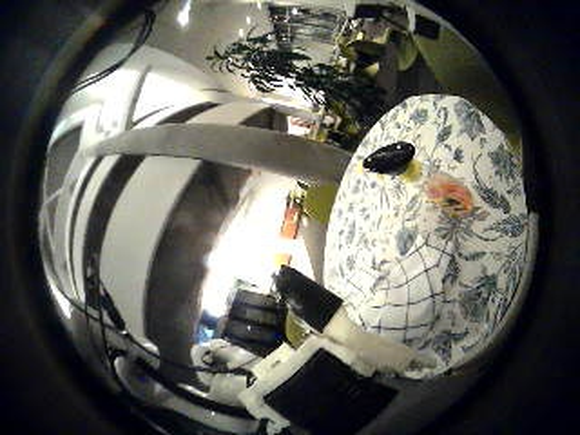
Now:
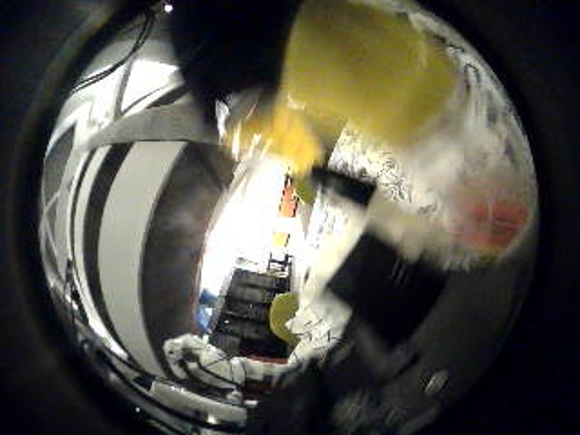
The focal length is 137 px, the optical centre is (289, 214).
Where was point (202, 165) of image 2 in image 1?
[212, 183]
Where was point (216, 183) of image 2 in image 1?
[223, 202]
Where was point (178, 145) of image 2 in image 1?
[193, 163]
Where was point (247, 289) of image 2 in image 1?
[248, 309]
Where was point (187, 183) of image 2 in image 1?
[198, 200]
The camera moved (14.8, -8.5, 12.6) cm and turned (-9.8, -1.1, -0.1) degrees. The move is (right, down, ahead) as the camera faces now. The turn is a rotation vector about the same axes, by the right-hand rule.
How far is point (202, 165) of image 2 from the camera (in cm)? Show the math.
Match in image 1: (212, 183)
Lens distortion: too large to triangulate
Estimated depth ≈ 201.5 cm
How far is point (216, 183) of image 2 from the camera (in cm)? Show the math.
Match in image 1: (223, 202)
Lens distortion: too large to triangulate
Estimated depth ≈ 266.2 cm
